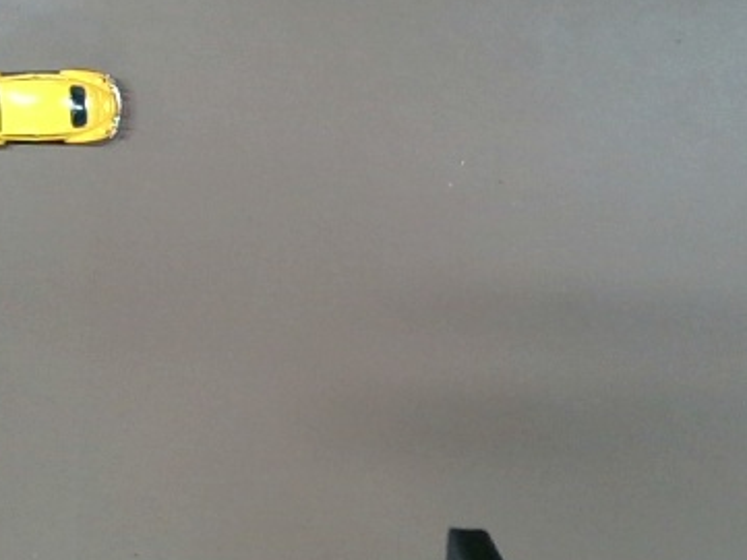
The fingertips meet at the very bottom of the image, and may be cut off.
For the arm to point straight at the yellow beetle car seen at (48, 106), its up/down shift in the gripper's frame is 11.2 centimeters up.
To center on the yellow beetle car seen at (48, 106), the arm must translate left.
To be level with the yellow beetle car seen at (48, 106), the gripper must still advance 34.1 centimeters.
